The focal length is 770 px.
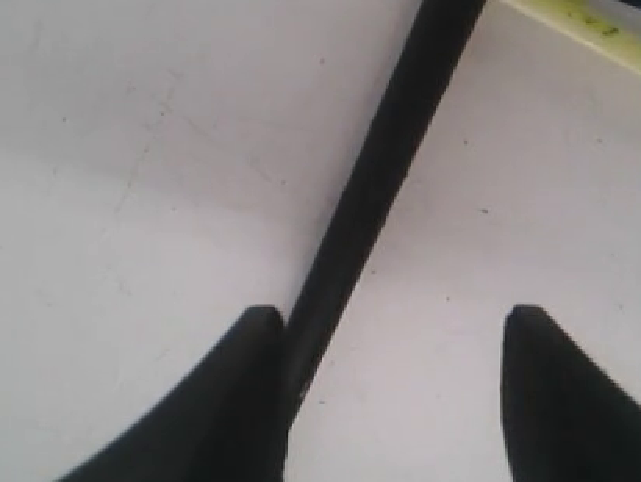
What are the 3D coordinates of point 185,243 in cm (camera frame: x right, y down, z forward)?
(-3.2, 0.0, 18.6)

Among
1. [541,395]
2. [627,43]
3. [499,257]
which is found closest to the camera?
[541,395]

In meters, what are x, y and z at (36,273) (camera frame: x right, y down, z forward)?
(-0.067, 0.007, 0.191)

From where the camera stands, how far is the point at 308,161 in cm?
17.9

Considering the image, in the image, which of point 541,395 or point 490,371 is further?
point 490,371

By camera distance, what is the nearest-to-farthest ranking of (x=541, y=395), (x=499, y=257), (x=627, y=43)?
(x=541, y=395) < (x=627, y=43) < (x=499, y=257)

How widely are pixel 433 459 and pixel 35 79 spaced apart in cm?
13.0

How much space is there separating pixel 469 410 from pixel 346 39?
93 millimetres

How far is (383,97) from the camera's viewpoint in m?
0.17

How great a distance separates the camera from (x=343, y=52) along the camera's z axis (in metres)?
0.17

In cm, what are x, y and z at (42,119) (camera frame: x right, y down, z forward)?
(-6.4, -2.8, 18.4)

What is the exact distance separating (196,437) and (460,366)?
4.42 inches

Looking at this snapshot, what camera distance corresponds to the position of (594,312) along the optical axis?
18.0 cm

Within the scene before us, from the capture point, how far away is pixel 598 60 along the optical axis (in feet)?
0.55

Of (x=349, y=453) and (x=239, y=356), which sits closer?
(x=239, y=356)

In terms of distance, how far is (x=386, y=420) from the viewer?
191mm

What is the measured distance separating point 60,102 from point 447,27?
0.299ft

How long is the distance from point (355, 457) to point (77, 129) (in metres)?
0.10

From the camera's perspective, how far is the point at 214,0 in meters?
0.17

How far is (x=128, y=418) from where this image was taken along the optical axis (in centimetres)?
19.6

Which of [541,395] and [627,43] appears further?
[627,43]

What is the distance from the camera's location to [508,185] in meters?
0.18

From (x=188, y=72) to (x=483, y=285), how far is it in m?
0.09
